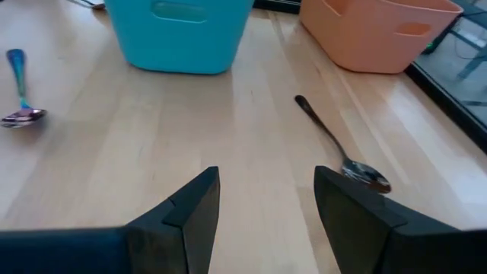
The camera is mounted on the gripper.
1. is the iridescent spoon at (27,115) on the left of the claw? Return a boolean.
True
2. Would moving the gripper ahead by 0.32 metres carry its fingertips past the iridescent spoon at (27,115)? Return a boolean.
True
3. To move the iridescent spoon at (27,115) onto the spot where the black spoon at (355,170) is, which way and how far in camera left/right, up/down and forward/back? Give it in m. No need to be exact.
right: 0.33, down: 0.06, forward: 0.02
